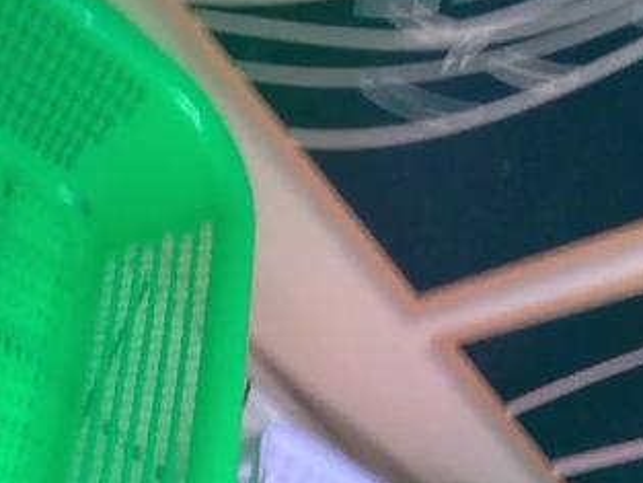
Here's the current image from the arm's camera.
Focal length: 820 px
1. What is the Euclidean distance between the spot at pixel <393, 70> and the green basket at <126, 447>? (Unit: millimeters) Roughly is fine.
219 mm
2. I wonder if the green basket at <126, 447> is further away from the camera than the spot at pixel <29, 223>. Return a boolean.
false
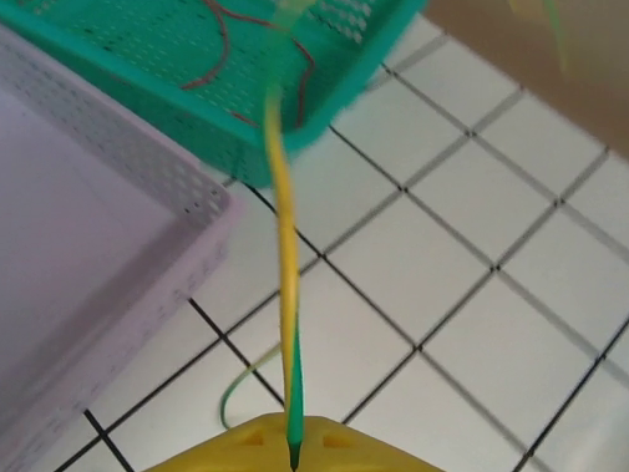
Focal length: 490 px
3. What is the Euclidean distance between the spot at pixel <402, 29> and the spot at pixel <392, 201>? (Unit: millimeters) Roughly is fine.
133 mm
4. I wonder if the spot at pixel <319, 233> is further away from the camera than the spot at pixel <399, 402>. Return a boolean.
true
